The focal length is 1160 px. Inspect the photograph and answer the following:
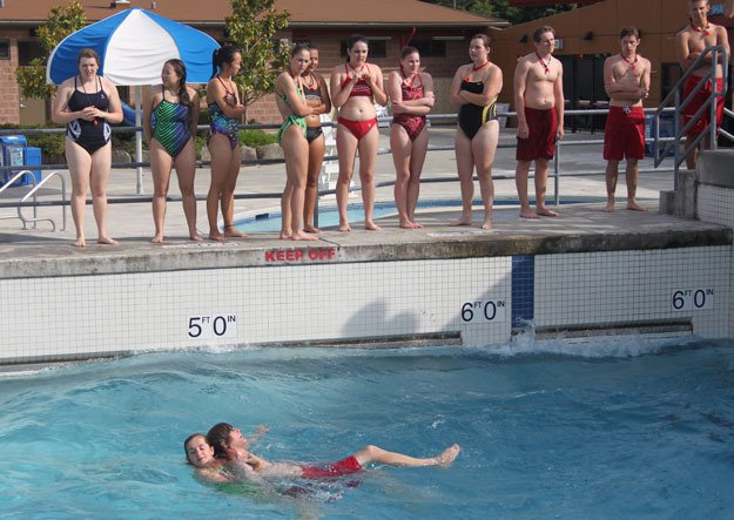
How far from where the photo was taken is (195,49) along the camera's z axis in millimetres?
16359

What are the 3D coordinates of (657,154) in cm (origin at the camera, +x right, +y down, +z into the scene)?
(302, -110, 1209)

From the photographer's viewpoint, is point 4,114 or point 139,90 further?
point 4,114

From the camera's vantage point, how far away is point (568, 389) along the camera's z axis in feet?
30.5

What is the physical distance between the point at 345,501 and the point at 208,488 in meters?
0.87

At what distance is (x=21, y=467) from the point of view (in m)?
7.72

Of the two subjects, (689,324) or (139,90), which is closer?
(689,324)

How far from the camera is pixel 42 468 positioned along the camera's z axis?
25.3 feet

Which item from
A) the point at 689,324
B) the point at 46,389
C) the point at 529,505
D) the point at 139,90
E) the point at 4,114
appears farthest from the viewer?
the point at 4,114

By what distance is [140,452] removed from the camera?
796 centimetres

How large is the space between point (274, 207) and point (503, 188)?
4244mm

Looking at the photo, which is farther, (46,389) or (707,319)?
(707,319)

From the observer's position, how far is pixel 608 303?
10.3 m

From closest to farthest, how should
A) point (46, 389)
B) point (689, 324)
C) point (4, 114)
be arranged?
point (46, 389) → point (689, 324) → point (4, 114)

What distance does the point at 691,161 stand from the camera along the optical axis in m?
12.0

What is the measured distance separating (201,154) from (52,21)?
13.7ft

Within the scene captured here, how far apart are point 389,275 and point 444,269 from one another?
491 millimetres

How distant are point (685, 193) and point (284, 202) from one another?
155 inches

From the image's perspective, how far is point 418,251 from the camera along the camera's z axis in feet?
32.5

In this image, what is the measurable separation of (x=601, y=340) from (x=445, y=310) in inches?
57.0

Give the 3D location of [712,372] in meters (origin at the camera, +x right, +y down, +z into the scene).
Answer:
(2.88, 0.94, 9.68)

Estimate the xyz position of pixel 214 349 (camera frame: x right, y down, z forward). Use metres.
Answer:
(-1.26, 0.74, 9.61)

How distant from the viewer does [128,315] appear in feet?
30.9
